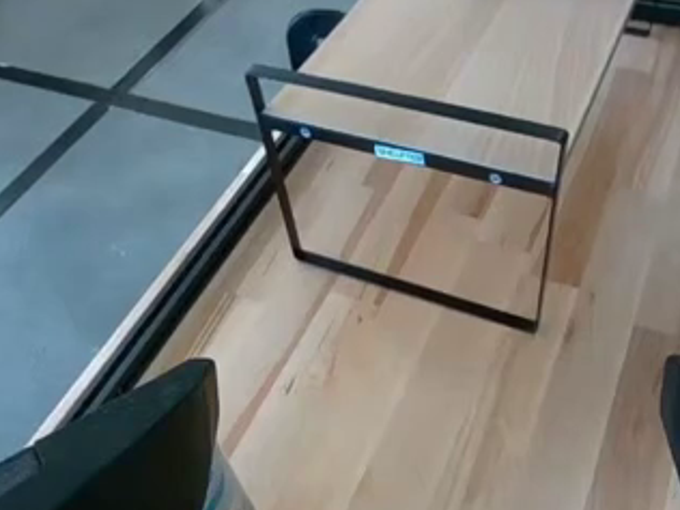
1. Camera distance of the point at (429, 175), in cm? A rough figure will do.
62
2. Camera distance of the point at (227, 252), in cm? A rough figure will do.
58
3. Camera distance of the point at (270, 321), in cm? A rough figure will do.
53
